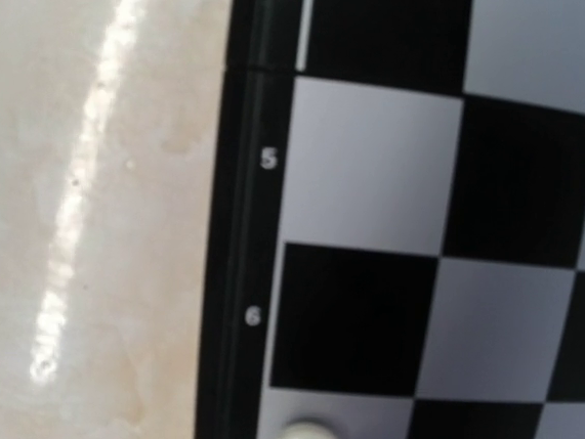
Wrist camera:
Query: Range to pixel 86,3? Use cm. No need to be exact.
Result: 11 centimeters.
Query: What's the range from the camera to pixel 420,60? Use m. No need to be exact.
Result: 0.10 meters.
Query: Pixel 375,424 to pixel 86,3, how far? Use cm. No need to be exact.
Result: 11 centimeters.
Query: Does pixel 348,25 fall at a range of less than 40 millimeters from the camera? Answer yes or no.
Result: No.
